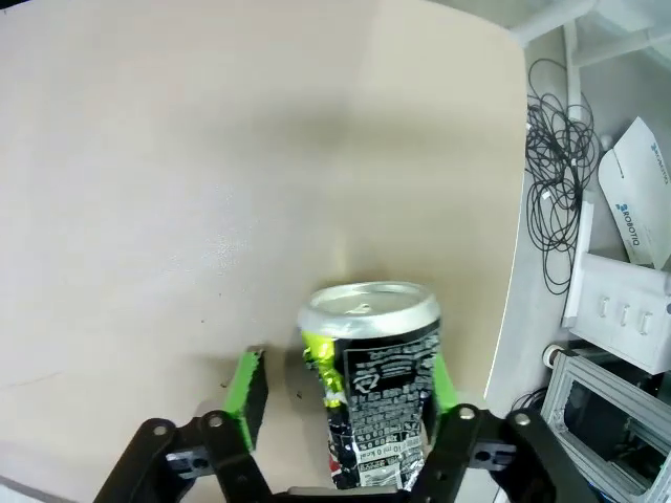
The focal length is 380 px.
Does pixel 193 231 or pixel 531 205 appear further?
pixel 531 205

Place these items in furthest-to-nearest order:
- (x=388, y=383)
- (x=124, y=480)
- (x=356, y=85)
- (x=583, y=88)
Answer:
1. (x=583, y=88)
2. (x=356, y=85)
3. (x=388, y=383)
4. (x=124, y=480)

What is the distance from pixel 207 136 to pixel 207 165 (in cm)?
1.2

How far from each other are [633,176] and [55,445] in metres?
1.633

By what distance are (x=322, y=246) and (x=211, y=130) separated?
6.6 cm

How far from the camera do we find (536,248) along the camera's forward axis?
3.700 feet

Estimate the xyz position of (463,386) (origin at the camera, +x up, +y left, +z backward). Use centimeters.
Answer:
(-6.4, -6.5, -17.6)

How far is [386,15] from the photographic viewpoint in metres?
0.140

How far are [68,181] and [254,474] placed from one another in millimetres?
139

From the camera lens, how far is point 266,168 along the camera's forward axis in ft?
0.477

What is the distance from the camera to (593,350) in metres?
1.091

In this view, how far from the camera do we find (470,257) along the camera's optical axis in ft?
0.539

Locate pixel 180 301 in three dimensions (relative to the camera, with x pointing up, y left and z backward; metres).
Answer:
(-0.018, 0.065, -0.149)

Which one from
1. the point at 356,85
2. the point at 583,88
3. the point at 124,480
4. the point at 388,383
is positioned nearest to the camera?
the point at 124,480

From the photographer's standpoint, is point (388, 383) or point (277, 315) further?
point (277, 315)

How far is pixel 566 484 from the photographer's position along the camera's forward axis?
69mm

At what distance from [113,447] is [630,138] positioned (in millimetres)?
1598

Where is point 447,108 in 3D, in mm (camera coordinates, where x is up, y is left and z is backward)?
(66, -49, -151)

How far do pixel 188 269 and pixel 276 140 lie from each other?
64 millimetres

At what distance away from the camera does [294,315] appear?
157 millimetres

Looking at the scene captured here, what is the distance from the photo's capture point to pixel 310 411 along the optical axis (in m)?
0.167

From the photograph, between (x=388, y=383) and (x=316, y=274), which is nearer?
(x=388, y=383)

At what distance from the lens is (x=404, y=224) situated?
15.8cm
